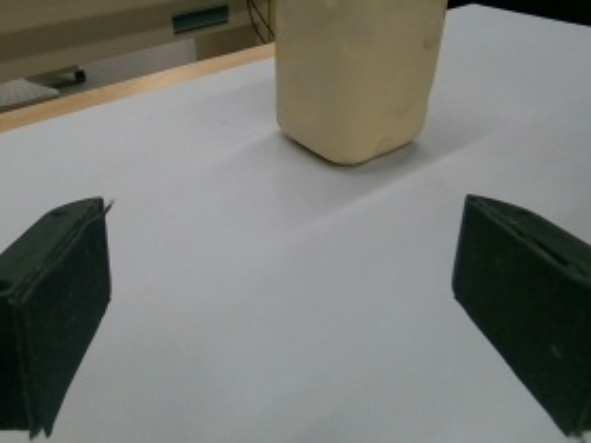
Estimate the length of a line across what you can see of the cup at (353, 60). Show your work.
Real span ≈ 9.7 cm
Edge pixels: (276, 58), (436, 64)
Apparent span = √((436 - 276)² + (64 - 58)²) = 160 px
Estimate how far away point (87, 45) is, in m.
1.40
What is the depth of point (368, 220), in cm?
25.3
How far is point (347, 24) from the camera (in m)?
0.24
